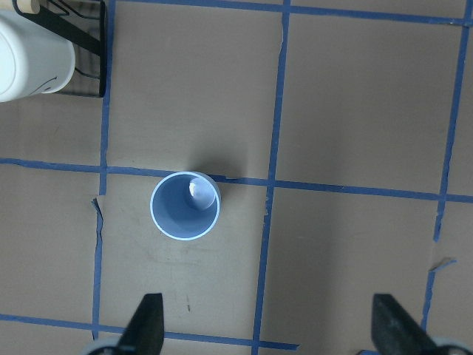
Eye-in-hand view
Input: Distance the end effector must still advance to draw even with the pale blue plastic cup at (x=185, y=203)?
Output: 322 millimetres
Input: Sideways distance, fingertips to the pale blue plastic cup at (x=185, y=203)?
Output: left: 90 millimetres
